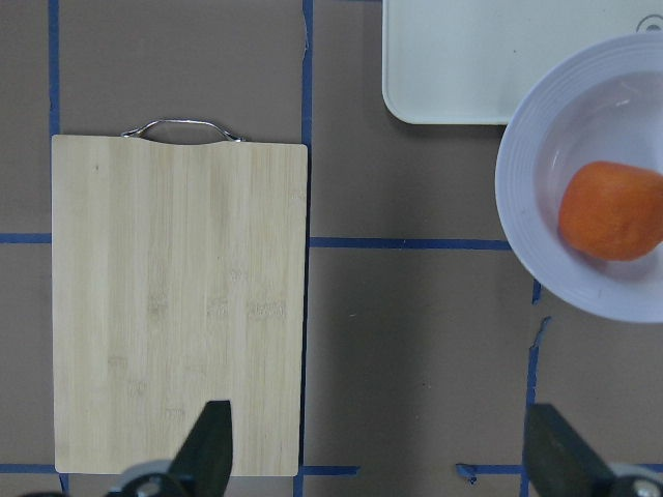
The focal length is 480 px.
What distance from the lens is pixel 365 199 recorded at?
1.573 feet

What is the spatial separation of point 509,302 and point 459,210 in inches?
4.24

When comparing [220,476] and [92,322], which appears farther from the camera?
[92,322]

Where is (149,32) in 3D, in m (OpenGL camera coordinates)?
(-0.176, 0.209, -0.459)

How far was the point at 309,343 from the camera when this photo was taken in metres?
0.490

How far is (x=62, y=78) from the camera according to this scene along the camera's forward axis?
45.9cm

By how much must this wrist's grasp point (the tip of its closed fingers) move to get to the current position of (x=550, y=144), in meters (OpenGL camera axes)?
(0.154, 0.139, -0.208)

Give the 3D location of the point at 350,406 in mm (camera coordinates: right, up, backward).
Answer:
(17, -161, -496)

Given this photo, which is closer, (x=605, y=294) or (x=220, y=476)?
(x=220, y=476)

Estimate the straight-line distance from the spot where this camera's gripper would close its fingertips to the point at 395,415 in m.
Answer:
0.360

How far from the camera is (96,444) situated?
0.479 m

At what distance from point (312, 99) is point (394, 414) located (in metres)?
0.330

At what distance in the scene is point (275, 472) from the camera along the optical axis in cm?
48.7

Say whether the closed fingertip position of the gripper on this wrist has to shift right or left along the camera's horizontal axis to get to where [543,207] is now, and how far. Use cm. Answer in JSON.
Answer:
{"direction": "right", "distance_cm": 14.9}

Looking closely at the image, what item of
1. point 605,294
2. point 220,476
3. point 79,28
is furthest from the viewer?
point 79,28

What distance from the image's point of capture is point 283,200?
466 mm

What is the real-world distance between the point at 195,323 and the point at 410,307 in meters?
0.216

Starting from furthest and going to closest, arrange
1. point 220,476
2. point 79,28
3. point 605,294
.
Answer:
point 79,28 → point 605,294 → point 220,476

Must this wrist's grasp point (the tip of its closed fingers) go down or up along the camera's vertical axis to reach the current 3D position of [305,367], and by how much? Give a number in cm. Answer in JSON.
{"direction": "down", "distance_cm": 6.2}

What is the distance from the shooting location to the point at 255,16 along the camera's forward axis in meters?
0.461

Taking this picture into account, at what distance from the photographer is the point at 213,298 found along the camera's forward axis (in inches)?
18.53

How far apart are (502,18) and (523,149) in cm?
18.3

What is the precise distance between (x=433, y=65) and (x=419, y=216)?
148 millimetres

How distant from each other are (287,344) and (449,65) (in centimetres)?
31.7

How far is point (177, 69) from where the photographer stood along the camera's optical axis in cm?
46.2

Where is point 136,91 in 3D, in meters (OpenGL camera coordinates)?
(-0.191, 0.153, -0.462)
